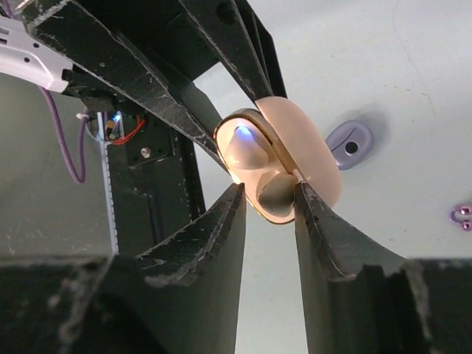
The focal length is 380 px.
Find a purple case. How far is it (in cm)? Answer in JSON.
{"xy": [350, 140], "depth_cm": 44.2}
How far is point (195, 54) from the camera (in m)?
0.201
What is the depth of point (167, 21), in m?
0.173
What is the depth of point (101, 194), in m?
0.555
